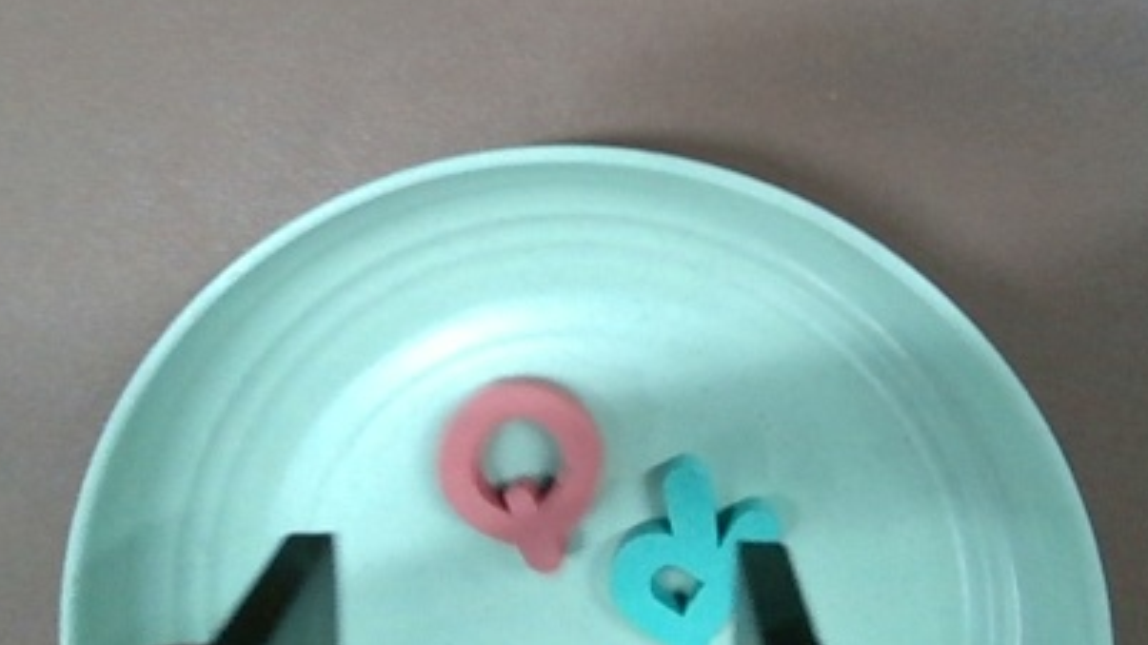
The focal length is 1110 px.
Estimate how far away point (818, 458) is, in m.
0.221
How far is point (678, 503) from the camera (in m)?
0.221
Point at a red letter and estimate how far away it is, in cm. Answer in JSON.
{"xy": [526, 469], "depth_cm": 22.7}
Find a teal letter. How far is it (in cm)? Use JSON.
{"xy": [683, 566], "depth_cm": 22.0}
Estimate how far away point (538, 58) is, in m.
0.227
